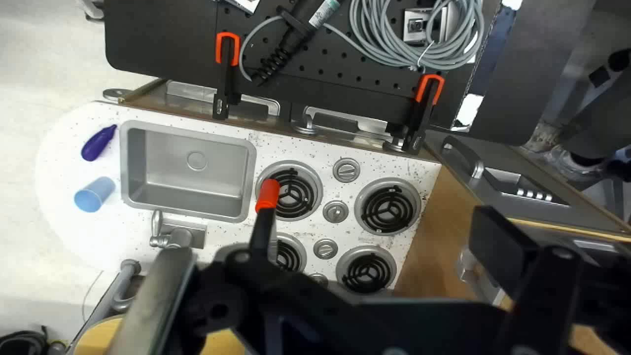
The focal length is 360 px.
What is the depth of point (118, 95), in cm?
68.4
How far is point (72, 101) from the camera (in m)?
1.202
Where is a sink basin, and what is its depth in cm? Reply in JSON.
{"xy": [187, 168], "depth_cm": 77.2}
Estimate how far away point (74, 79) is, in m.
1.170
